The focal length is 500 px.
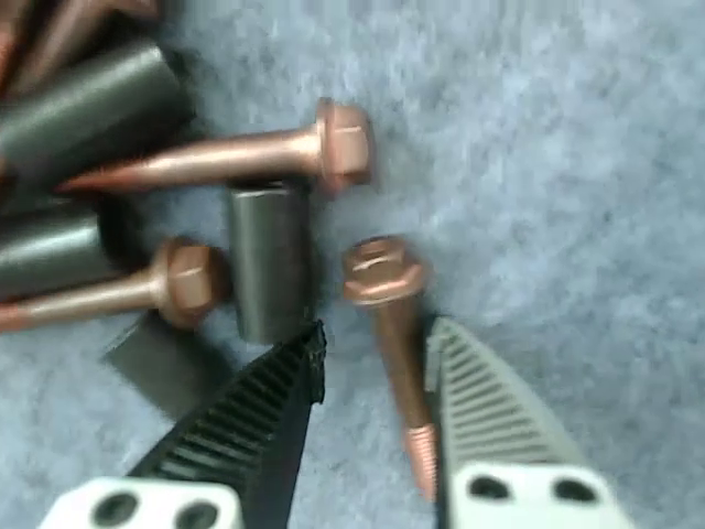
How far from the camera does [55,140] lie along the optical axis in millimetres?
99

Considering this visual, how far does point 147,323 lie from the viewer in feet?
0.381

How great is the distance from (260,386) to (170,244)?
0.040m

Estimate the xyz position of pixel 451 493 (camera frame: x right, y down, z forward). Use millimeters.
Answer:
(15, 34, 74)

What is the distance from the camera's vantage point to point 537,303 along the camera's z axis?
12.2 centimetres

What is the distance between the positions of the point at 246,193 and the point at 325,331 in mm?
43

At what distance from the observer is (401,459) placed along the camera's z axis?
13.9 cm

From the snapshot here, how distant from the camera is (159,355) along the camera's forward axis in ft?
0.386

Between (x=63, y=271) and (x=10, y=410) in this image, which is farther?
(x=10, y=410)

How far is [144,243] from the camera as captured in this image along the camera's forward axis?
0.123 metres

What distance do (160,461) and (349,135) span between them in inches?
2.70

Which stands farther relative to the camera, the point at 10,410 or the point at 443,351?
the point at 10,410

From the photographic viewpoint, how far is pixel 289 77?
4.33 inches

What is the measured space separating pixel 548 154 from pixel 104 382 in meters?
0.129

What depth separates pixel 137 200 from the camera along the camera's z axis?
0.120 m

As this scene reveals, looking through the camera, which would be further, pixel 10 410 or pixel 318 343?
pixel 10 410

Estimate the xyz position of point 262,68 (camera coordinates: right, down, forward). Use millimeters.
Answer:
(-20, -43, 110)

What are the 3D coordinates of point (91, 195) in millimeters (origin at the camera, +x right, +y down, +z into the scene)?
(-58, -15, 112)

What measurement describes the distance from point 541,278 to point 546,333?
15 mm

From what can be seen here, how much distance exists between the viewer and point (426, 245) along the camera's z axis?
0.391ft

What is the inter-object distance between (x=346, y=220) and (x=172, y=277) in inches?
1.66
